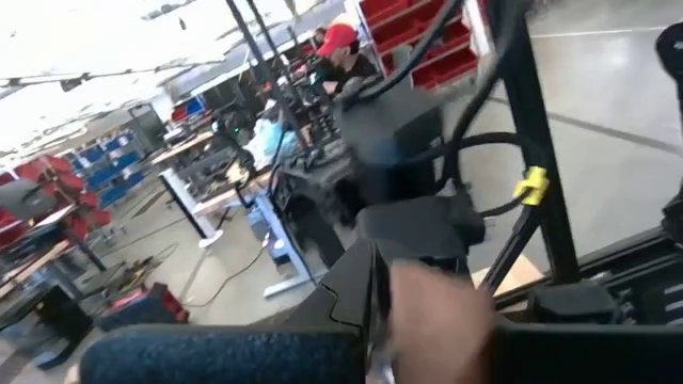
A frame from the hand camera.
Between the surface at (234, 283) and the surface at (29, 193), the object deeper in the scene is the surface at (29, 193).
The camera's distance to the surface at (43, 217) is greater than its distance to the surface at (344, 287) by 3.48 metres.
The straight-line distance between the surface at (50, 188) and the surface at (234, 283) is 2.62 metres.
The depth of the surface at (145, 276) is 3.54 metres.
In the real scene, the surface at (344, 287) and the surface at (43, 217) are separated by 4.68 metres, point to point.
The distance between the lens and the surface at (50, 188) is 3.73 metres.
The photo places the surface at (281, 297) at a depth of 2.37 metres.
The segment joining the surface at (145, 276) and the surface at (29, 193) has a length of 1.45 metres.
